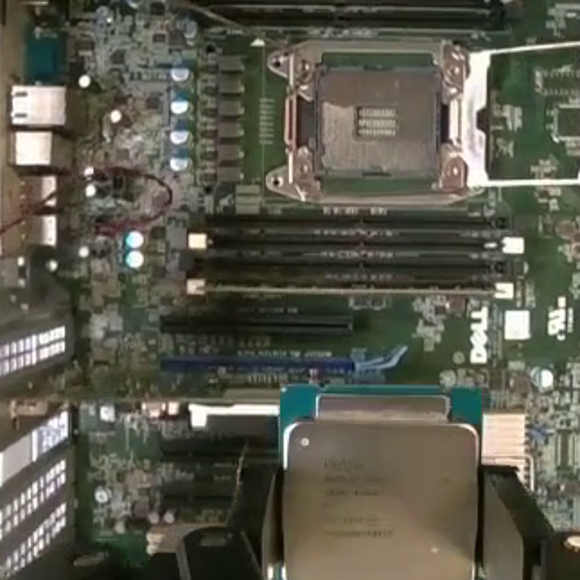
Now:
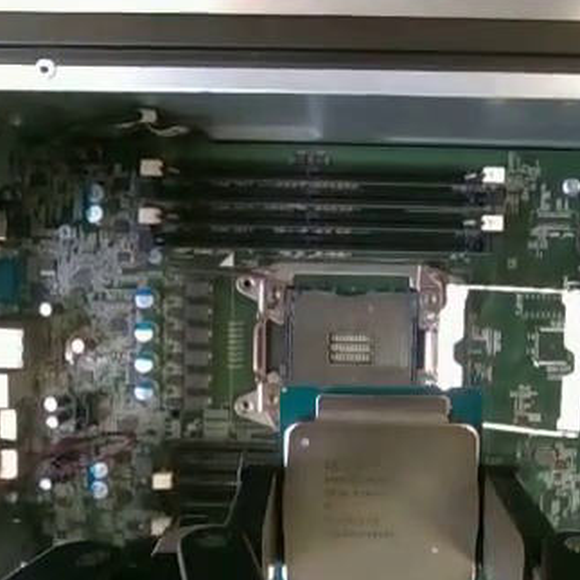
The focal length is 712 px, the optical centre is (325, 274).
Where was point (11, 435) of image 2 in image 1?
[51, 200]
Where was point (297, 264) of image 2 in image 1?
[325, 43]
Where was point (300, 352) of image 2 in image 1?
[329, 127]
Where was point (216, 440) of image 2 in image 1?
[247, 214]
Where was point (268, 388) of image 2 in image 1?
[298, 161]
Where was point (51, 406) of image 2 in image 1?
[89, 178]
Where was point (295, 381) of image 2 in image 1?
[324, 154]
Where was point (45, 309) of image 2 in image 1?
[84, 82]
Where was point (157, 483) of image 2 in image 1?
[192, 243]
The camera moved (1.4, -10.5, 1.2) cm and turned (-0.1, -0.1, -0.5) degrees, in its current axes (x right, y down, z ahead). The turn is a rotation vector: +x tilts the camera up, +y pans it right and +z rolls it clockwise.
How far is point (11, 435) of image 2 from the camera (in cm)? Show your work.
Match in image 1: (51, 200)
Lens distortion: small
With the camera's turn undone = (51, 200) rotated by (0.1, 0.1, 0.5) degrees = (53, 196)
Parallax in y = 196 − 435 = -239 px
Pixels from centre = 196 − 274 = -78 px
Depth = (focal length × move down − pixels from centre × move ahead) / parallax = (712 × (-10.5) − (-78) × 1.2) / (-239) = (-7476 − (-93.6)) / (-239) = -7382.4 / (-239) = 30.9 cm
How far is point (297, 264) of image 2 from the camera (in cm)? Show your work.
Match in image 1: (325, 43)
Lens distortion: small
With the camera's turn undone = (325, 43) rotated by (0.1, 0.1, 0.5) degrees = (328, 42)
Parallax in y = 42 − 264 = -222 px
Pixels from centre = 42 − 274 = -232 px
Depth = (focal length × move down − pixels from centre × move ahead) / parallax = (712 × (-10.5) − (-232) × 1.2) / (-222) = (-7476 − (-278.4)) / (-222) = -7197.6 / (-222) = 32.4 cm
